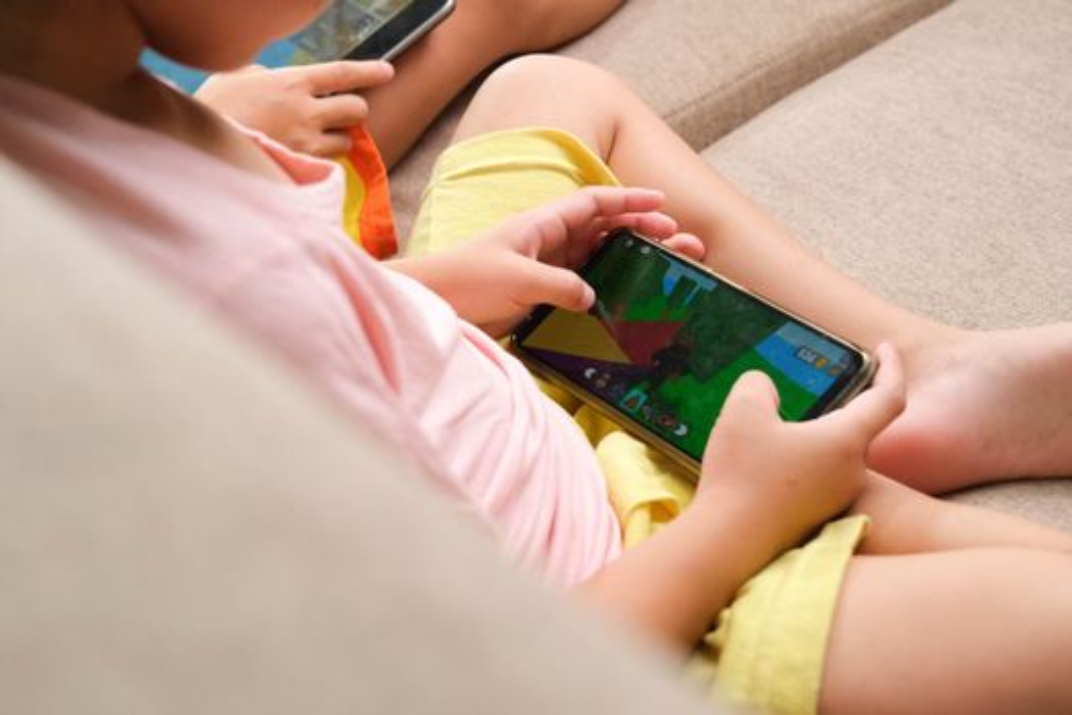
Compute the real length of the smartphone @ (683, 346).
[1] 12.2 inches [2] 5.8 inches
[2]
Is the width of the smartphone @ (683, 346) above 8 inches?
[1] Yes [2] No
[2]
